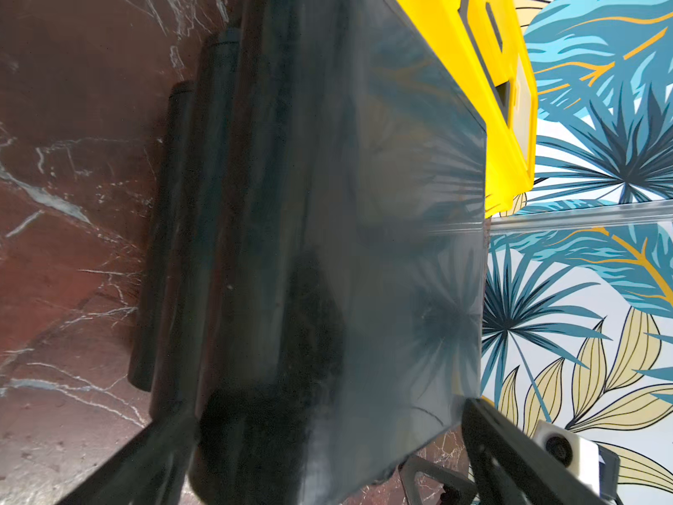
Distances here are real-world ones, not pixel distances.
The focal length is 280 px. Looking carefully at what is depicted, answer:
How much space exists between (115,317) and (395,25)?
0.812ft

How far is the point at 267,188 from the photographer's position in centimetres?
9.3

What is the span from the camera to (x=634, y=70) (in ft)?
1.316

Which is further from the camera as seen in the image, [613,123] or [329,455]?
[613,123]

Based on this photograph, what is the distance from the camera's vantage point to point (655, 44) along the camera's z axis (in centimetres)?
36.9

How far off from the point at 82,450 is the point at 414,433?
0.717 ft

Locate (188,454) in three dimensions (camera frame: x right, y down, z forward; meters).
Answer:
(-0.048, 0.061, 0.089)

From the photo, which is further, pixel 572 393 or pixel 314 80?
pixel 572 393

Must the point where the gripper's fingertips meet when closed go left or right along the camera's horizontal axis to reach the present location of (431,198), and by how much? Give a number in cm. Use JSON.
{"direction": "right", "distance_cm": 5.7}

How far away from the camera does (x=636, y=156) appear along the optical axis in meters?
0.533

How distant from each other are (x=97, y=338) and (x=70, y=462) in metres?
0.075

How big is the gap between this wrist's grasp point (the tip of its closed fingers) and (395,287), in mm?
59

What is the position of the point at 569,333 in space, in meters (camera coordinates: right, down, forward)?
(0.536, 0.174, 0.669)

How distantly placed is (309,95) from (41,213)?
0.632 feet

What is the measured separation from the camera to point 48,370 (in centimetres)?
17.4

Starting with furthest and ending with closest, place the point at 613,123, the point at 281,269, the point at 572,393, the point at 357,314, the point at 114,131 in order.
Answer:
the point at 572,393 > the point at 613,123 > the point at 114,131 > the point at 357,314 > the point at 281,269

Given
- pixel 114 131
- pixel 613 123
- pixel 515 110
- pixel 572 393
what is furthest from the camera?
pixel 572 393

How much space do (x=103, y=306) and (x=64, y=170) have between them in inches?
3.52

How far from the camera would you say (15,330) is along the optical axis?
164mm

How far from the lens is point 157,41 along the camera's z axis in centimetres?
22.1

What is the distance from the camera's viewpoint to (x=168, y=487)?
0.262ft

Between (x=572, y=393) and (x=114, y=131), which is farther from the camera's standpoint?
(x=572, y=393)

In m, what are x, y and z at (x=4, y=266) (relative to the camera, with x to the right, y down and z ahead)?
(-0.198, 0.008, 0.161)

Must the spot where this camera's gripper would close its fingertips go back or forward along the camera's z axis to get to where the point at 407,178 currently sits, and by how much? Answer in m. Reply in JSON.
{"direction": "forward", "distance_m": 0.050}

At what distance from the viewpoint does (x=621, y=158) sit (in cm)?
54.3

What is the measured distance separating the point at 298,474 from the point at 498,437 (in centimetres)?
6.0

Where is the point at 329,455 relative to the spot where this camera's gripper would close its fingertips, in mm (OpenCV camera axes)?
(1, 14, 0)
